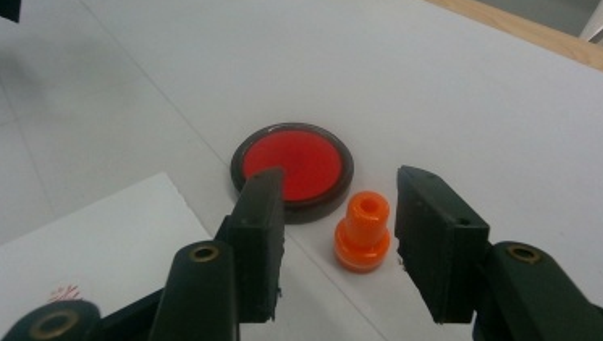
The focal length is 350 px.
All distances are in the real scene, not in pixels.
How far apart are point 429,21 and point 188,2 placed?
251mm

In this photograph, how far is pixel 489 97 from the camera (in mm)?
261

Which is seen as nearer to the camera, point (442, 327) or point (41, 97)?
point (442, 327)

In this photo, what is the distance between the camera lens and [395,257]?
0.560 ft

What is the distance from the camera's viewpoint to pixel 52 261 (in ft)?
0.56

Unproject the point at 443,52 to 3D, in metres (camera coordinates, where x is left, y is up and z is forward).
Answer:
(-0.126, 0.104, 0.308)

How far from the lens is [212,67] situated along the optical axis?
292 millimetres

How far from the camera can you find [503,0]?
136.5 centimetres

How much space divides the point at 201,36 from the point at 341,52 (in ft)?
0.43

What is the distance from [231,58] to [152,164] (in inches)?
5.04

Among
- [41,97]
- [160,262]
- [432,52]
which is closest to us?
[160,262]

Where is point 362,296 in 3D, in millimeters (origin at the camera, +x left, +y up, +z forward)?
(-28, -57, 158)

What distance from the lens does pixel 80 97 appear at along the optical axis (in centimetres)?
26.2

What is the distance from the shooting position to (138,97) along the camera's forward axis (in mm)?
263

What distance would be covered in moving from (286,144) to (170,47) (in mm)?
175

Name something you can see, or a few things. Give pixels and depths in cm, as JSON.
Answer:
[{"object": "stamp", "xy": [362, 231], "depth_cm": 14.9}]

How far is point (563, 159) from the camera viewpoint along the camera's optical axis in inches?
8.51

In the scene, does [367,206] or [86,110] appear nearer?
[367,206]
